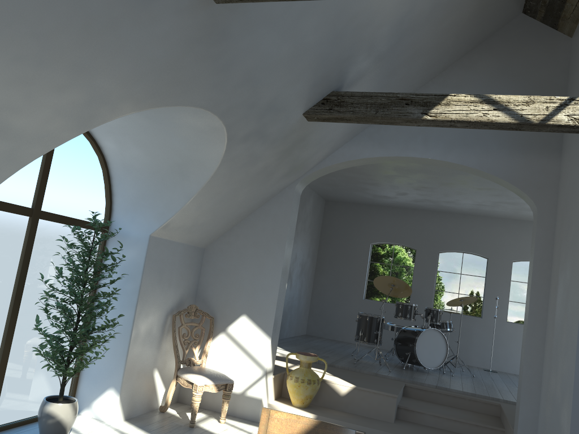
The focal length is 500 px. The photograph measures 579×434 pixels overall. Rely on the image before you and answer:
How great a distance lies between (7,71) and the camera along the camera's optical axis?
8.32 ft

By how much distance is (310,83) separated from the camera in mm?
4224

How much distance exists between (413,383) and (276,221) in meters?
2.98

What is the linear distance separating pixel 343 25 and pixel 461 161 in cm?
225

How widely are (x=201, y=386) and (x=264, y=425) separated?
9.95 ft

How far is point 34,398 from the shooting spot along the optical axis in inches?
176

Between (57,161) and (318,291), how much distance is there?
23.7 feet

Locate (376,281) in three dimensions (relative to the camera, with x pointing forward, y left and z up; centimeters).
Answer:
(801, -139, -103)

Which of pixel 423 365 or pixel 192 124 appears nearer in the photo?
pixel 192 124

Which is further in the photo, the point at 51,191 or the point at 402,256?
the point at 402,256

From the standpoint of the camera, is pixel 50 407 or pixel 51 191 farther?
pixel 51 191

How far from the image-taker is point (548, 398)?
4.36 meters

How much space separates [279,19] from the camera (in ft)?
10.9

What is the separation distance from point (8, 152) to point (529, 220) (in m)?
9.25

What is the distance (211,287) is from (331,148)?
216 cm

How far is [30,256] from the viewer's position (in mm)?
4242

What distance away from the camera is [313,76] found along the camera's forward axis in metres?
4.16

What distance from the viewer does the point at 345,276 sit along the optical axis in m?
10.7

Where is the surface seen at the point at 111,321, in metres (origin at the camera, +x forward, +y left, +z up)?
(4.49, 1.59, -0.94)

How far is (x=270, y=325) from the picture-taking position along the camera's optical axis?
18.6 feet

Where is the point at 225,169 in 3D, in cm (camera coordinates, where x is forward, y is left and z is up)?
(467, 60, 45)

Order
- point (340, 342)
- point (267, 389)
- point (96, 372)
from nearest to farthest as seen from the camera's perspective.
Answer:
1. point (96, 372)
2. point (267, 389)
3. point (340, 342)

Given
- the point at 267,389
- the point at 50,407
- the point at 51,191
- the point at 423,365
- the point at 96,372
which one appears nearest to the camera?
the point at 50,407
